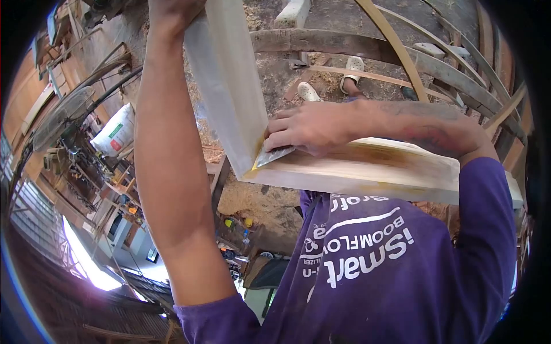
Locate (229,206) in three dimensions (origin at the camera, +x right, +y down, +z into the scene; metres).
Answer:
(-0.532, 0.419, 2.360)

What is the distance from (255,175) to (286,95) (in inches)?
40.21

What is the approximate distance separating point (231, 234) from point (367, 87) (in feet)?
7.121

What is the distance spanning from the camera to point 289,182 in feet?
1.095

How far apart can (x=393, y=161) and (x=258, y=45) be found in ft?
1.137

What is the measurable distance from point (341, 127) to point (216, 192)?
1.645 meters

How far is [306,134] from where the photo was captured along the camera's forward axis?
0.234m

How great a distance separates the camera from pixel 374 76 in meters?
0.629

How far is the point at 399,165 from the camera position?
26.4cm

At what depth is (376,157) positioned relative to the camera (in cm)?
28.3

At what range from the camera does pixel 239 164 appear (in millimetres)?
325

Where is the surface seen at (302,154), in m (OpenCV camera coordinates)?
(0.062, -0.039, 0.321)

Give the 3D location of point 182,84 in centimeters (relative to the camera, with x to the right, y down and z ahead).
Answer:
(-8.7, -9.2, 14.7)

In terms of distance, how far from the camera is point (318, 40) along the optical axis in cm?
24.7

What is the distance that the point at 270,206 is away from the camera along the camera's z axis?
2537 mm

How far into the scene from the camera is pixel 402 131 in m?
0.186
